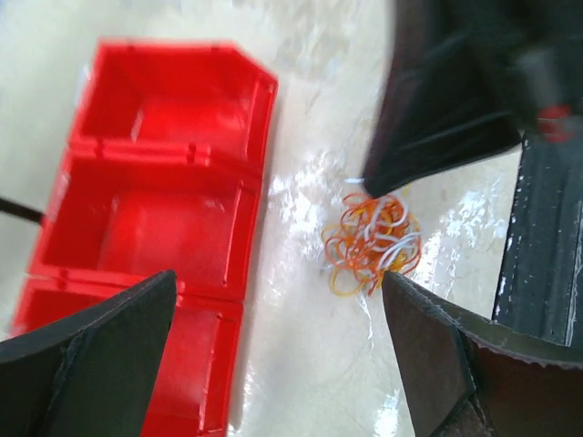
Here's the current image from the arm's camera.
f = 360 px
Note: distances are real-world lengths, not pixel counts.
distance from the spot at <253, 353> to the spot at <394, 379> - 134 mm
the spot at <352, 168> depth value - 384 mm
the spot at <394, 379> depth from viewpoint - 326 mm
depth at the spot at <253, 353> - 341 mm
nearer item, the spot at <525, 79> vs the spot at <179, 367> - the spot at <525, 79>
